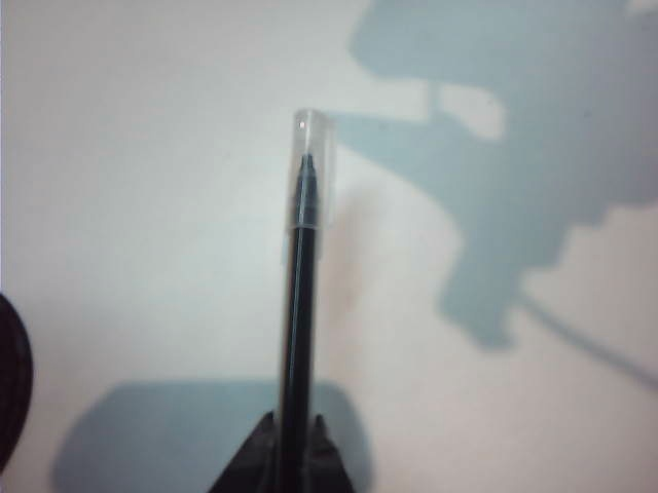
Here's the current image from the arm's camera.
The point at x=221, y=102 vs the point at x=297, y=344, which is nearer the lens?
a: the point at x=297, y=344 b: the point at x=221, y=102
a
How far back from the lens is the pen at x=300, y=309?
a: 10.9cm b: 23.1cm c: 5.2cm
a
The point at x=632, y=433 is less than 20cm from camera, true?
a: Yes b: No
a
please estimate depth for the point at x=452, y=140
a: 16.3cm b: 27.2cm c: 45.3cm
a
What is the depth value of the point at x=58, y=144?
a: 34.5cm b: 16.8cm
b
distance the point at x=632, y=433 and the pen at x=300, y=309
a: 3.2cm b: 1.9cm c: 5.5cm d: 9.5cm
d
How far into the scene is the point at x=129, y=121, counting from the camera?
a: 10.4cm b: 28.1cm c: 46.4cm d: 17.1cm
d
